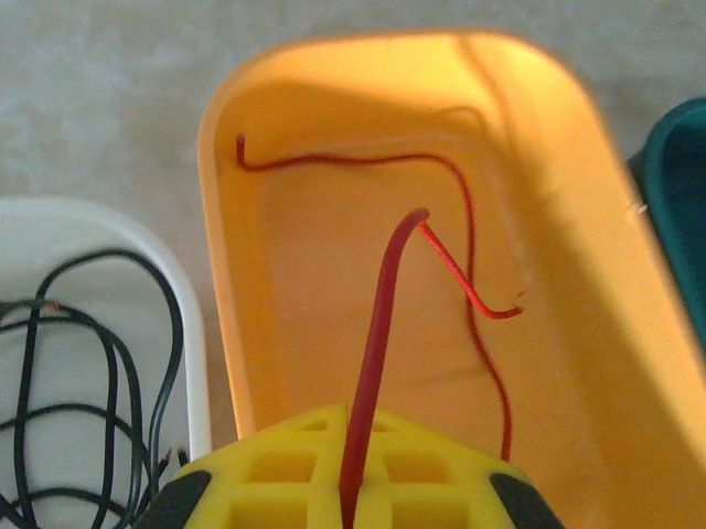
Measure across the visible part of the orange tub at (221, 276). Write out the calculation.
Physical size: about 16.6 cm
Opposite edges: (214, 279), (672, 279)
Size in the image = 672 - 214 = 458 px
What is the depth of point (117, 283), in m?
0.185
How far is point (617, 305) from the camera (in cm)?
18.0
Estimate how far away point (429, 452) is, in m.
0.071
